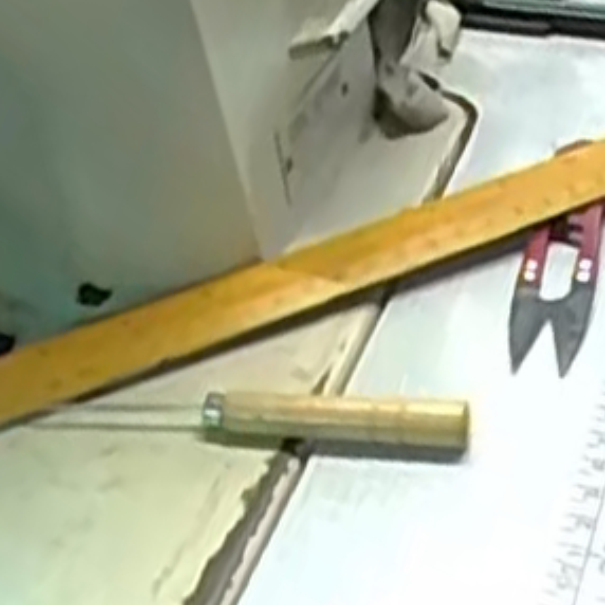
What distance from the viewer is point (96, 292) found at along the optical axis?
420 millimetres

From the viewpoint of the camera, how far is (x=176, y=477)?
0.367 meters

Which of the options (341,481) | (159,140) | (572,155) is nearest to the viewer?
(341,481)

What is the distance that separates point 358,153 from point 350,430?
146 millimetres

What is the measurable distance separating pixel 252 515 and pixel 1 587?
0.211ft

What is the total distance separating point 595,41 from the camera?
1.709 feet

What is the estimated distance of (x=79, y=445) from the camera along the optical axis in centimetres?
38.2

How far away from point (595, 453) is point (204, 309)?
125mm

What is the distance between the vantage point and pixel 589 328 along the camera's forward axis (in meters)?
0.392

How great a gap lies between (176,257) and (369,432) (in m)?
0.088

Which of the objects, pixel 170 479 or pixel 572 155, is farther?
pixel 572 155

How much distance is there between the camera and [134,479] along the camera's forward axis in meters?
0.370

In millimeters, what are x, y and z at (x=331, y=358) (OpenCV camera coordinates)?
(8, 16, 398)

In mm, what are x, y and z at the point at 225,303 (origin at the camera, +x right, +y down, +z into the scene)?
(-23, 0, 413)

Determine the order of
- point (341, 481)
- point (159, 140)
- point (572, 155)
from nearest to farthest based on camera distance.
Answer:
point (341, 481), point (159, 140), point (572, 155)

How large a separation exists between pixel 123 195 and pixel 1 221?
0.038 meters

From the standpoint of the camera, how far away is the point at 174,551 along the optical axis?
0.348m

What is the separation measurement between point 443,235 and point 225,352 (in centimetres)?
7.8

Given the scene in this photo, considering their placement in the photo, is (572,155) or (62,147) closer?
(62,147)

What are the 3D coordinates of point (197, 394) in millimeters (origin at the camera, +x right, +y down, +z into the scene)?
(-29, 25, 384)

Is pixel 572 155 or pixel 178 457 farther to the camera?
pixel 572 155

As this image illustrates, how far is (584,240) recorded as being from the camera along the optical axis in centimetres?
42.1

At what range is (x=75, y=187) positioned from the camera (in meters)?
0.399
